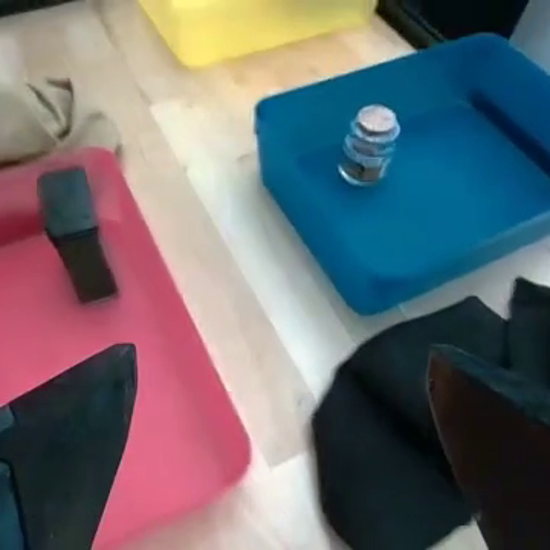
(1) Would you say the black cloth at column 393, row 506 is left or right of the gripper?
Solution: right
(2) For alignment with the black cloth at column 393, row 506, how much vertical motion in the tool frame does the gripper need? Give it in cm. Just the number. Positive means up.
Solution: -15.5
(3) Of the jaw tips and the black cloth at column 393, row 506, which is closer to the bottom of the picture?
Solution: the black cloth at column 393, row 506
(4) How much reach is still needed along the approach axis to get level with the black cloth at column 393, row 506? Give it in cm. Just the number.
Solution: 11.2
